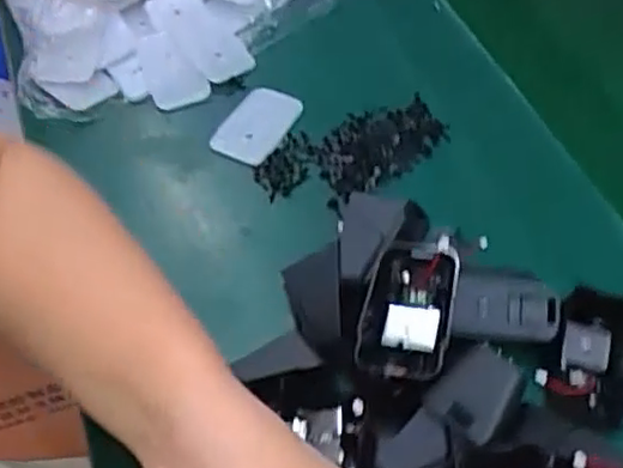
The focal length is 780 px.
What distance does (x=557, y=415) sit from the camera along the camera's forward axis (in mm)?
400

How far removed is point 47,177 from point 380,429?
0.20 m

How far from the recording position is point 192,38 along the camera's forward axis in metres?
0.62

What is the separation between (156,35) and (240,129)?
131 mm

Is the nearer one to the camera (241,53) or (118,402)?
(118,402)

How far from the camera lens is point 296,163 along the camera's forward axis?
541 mm

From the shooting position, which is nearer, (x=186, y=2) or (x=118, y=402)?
(x=118, y=402)

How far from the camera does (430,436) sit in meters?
0.37

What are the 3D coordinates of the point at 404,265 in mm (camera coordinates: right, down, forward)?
(50, 17, 418)

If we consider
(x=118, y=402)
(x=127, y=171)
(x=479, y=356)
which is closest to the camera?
(x=118, y=402)

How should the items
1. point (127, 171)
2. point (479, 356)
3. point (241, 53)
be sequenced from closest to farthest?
1. point (479, 356)
2. point (127, 171)
3. point (241, 53)

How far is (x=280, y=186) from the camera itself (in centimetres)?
53.5

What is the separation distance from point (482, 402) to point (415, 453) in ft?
0.13

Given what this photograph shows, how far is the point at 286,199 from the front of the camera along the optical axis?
529 millimetres

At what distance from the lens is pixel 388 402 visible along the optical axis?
15.71 inches

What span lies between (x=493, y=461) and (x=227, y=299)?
0.20 metres

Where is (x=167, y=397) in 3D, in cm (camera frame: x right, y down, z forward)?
(-4.7, 5.4, 25.6)

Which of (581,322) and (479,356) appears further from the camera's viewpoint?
(581,322)

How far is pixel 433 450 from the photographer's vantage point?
372mm

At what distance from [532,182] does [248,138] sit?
0.656 ft

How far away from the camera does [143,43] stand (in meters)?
0.63

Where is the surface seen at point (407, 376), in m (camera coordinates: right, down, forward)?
(0.047, 0.069, 0.377)

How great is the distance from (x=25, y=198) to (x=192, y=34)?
325 mm
